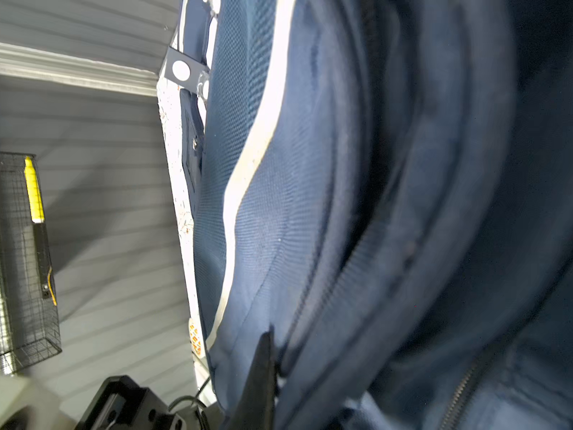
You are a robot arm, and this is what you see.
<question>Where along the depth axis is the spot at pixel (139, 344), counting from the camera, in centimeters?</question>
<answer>66.4 centimeters</answer>
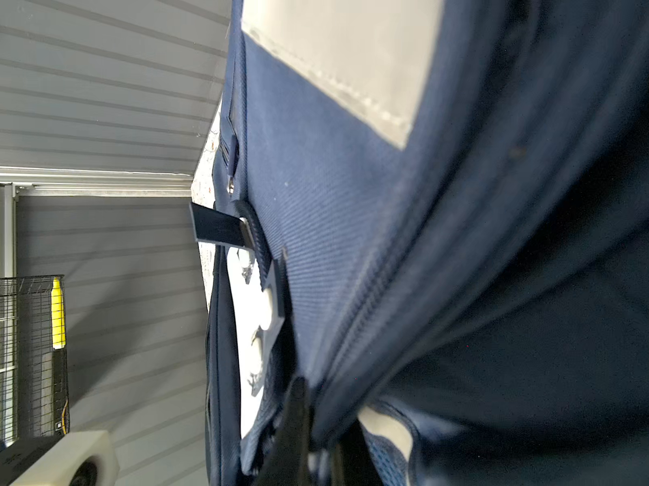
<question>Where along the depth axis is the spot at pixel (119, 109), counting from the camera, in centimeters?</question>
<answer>47.5 centimeters</answer>
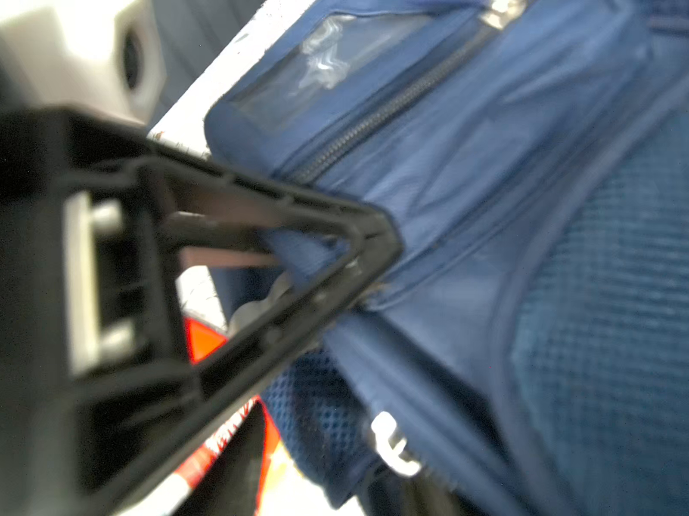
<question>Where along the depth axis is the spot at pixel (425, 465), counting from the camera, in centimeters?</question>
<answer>6.9 centimeters</answer>
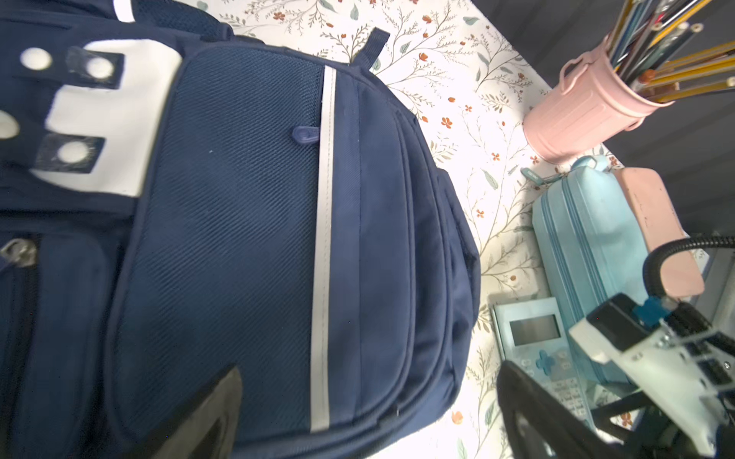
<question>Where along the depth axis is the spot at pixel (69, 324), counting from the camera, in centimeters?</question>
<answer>12.9 centimeters</answer>
